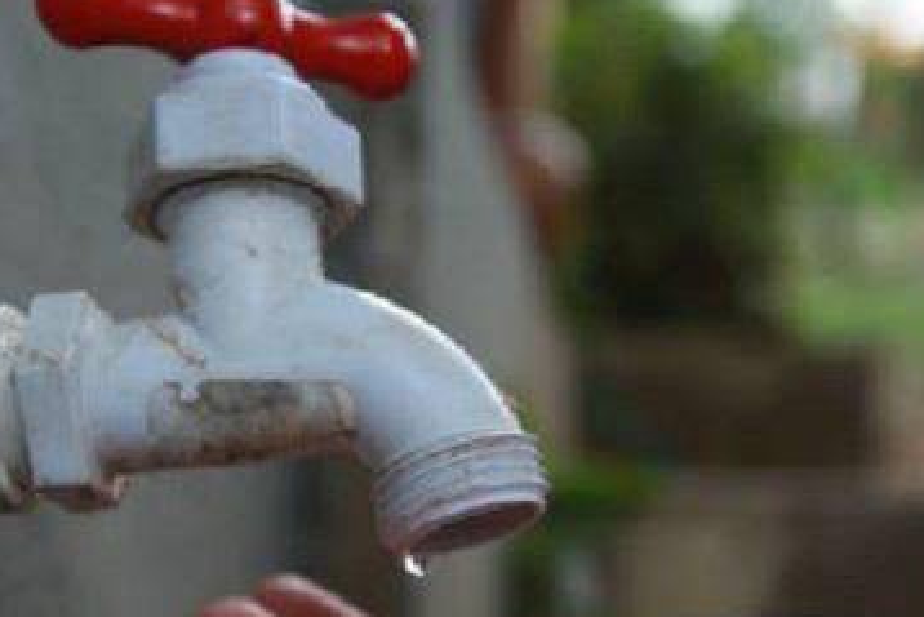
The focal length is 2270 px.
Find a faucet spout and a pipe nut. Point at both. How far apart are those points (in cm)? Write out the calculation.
Faucet spout: at (362, 354), depth ≈ 32.6 cm
Pipe nut: at (243, 138), depth ≈ 32.3 cm
Gap across the image ≈ 3.5 cm
Depth gap = 32.6 - 32.3 = 0.3 cm
Straight-line distance = sqrt(gap across the image^2 + depth gap^2) = sqrt(3.5^2 + 0.3^2) = 3.5 cm
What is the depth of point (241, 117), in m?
0.323
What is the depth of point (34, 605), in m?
0.435
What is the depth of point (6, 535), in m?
0.418
